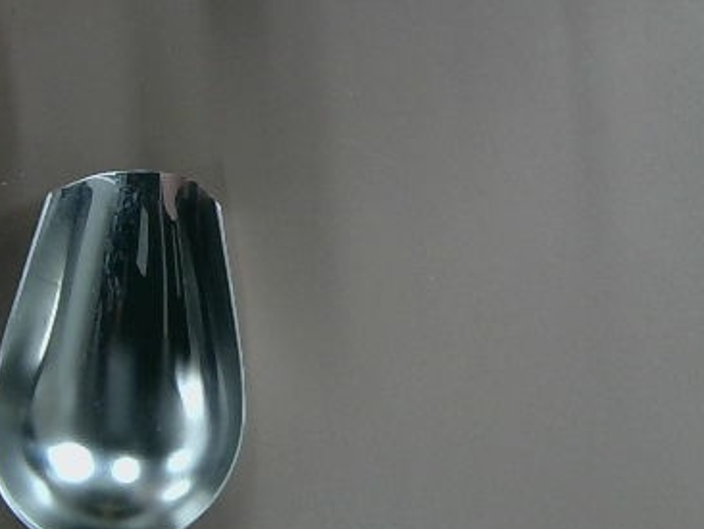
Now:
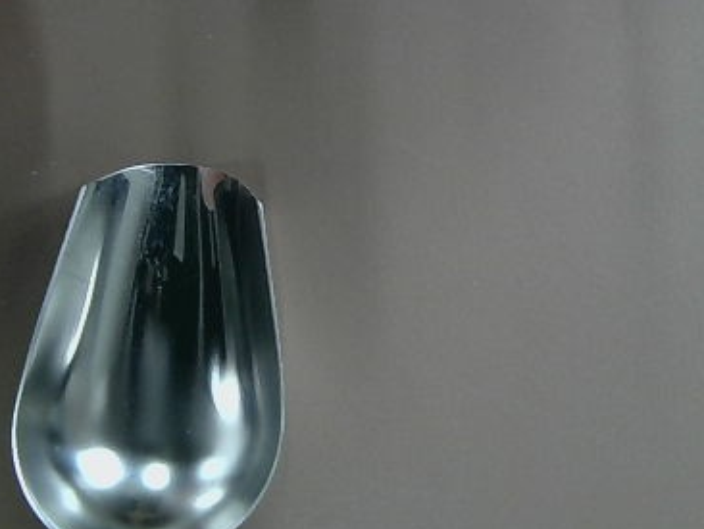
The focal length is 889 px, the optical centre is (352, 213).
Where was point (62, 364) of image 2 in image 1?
[32, 364]
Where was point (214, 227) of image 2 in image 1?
[175, 230]
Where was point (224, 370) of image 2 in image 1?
[188, 367]
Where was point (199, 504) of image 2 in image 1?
[167, 496]
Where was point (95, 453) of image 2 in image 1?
[66, 448]
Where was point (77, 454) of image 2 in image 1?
[49, 450]
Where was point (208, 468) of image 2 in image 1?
[176, 461]
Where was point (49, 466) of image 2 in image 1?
[21, 461]
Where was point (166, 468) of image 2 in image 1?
[135, 462]
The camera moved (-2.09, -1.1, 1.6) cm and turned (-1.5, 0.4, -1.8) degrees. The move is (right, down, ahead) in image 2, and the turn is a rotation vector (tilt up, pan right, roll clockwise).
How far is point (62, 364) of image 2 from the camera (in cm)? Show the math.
In image 1: (32, 364)
Lens distortion: small
Without the rotation = (32, 364) rotated by (1.5, -0.4, 1.8) degrees = (22, 330)
Parallax in x = 22 − 62 = -40 px
Pixels from centre = 22 − 352 = -330 px
Depth = (focal length × move right − pixels from centre × move ahead) ÷ parallax = (889 × (-2.09) − (-330) × 1.6) ÷ (-40) = (-1858.01 − (-528)) ÷ (-40) = -1330.01 ÷ (-40) = 33.3 cm
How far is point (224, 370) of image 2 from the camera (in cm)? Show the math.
In image 1: (188, 367)
Lens distortion: small
Without the rotation = (188, 367) rotated by (1.5, -0.4, 1.8) degrees = (178, 338)
Parallax in x = 178 − 224 = -46 px
Pixels from centre = 178 − 352 = -174 px
Depth = (focal length × move right − pixels from centre × move ahead) ÷ parallax = (889 × (-2.09) − (-174) × 1.6) ÷ (-46) = (-1858.01 − (-278.4)) ÷ (-46) = -1579.61 ÷ (-46) = 34.3 cm
